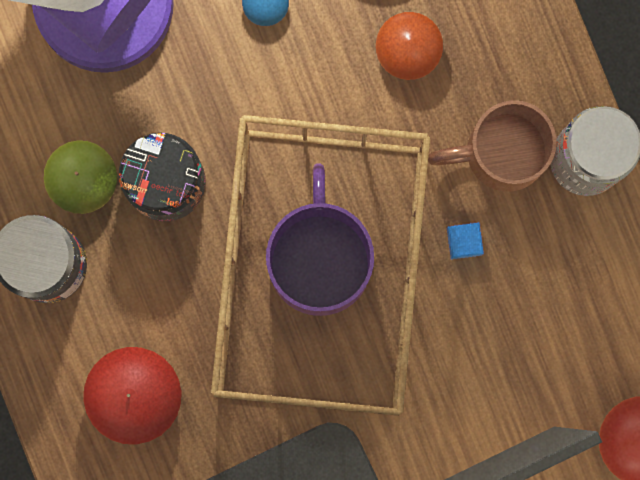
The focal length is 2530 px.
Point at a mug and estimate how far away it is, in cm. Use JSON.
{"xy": [320, 255], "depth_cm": 213.3}
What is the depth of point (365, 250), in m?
2.133
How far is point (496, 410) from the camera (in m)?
2.129
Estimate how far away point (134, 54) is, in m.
2.113
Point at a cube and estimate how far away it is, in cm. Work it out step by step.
Position in the image: (465, 241)
Endpoints: (449, 243), (481, 238)
Apparent size = sqrt((481 - 449)**2 + (243 - 238)**2) = 32 px
Real size ~ 2.7 cm
Depth = focal length * real size / apparent size = 2530 * 2.7 / 32 = 213.5 cm
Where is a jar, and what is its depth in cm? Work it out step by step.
Position in the image: (596, 151)
Endpoints: (568, 124), (622, 178)
Apparent size = sqrt((622 - 568)**2 + (178 - 124)**2) = 76 px
Real size ~ 6.0 cm
Depth = focal length * real size / apparent size = 2530 * 6.0 / 76 = 199.7 cm
